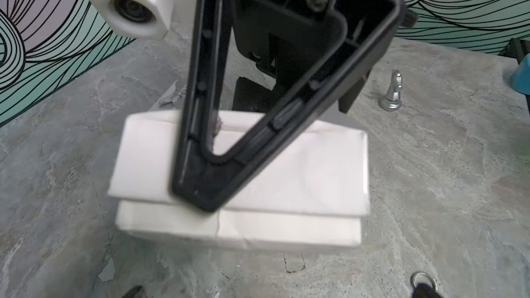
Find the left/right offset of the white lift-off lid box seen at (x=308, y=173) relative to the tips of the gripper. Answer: Right: 9 mm
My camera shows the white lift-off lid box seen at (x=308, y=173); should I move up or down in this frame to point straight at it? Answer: Up
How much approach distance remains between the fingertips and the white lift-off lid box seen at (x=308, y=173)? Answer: About 8 mm
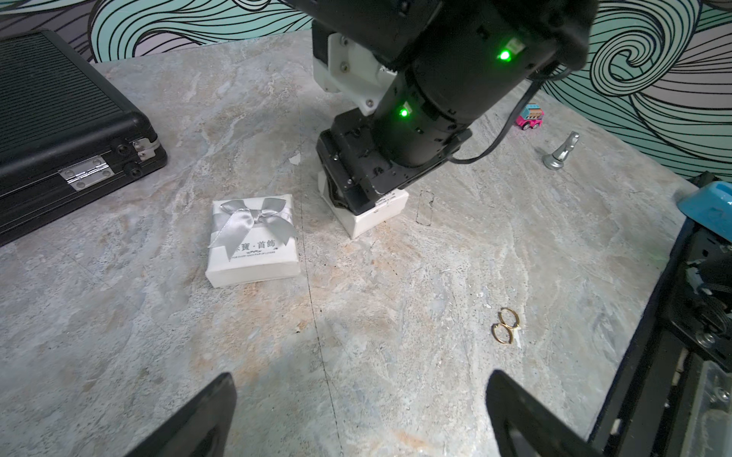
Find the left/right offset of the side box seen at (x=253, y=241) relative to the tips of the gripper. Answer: Left: 94 mm
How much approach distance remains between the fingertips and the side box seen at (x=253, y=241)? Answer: About 134 mm
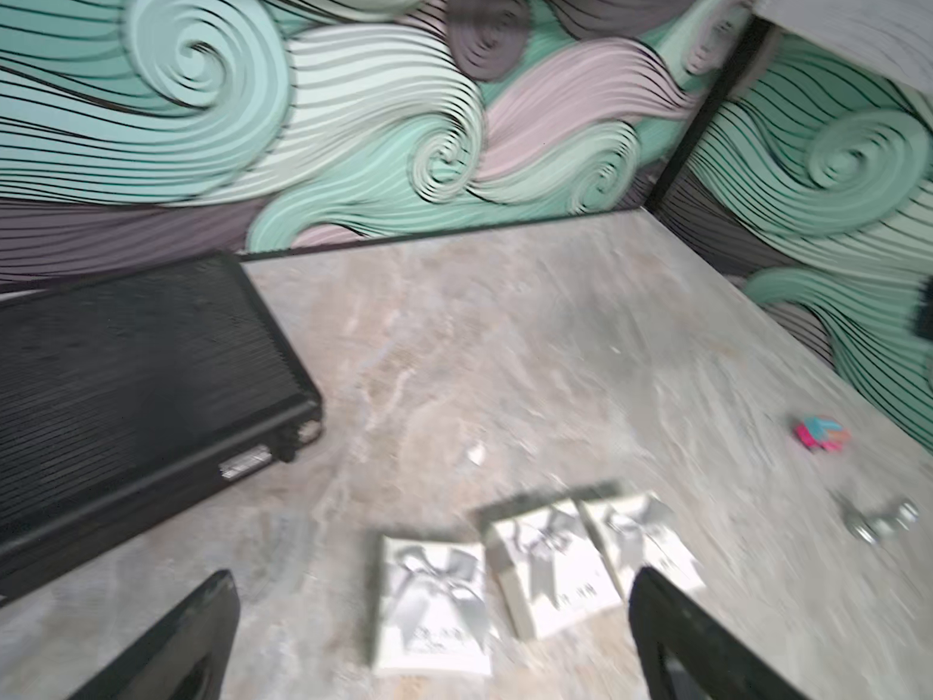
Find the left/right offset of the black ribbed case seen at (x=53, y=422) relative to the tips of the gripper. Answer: Left: 259 mm
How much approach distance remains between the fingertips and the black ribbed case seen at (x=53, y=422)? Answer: About 162 mm
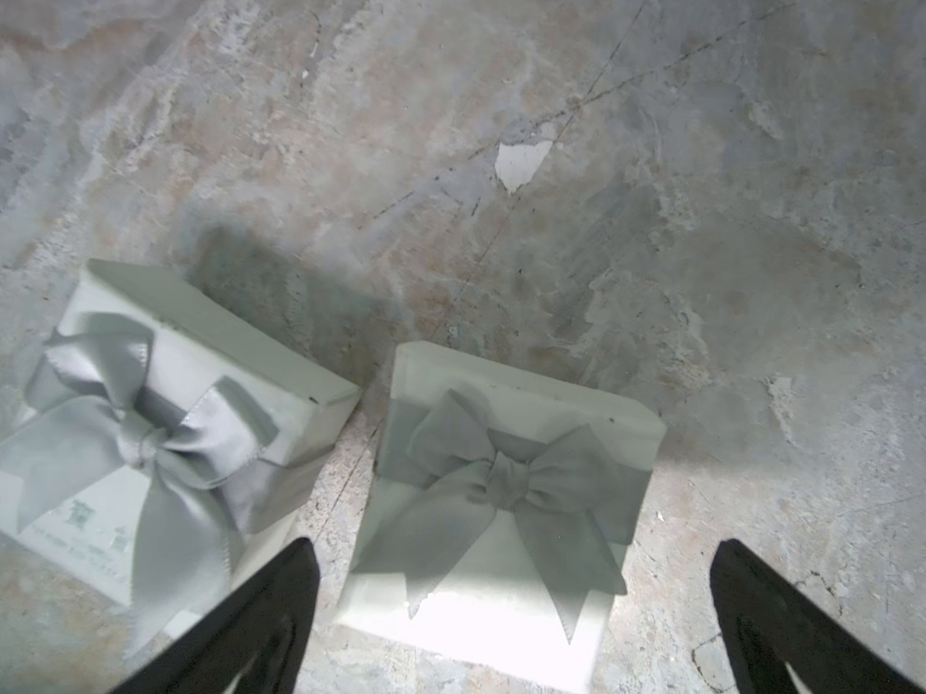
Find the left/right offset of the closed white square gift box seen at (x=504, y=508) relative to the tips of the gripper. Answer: Left: 2 mm
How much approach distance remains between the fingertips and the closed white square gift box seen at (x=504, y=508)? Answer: About 12 mm
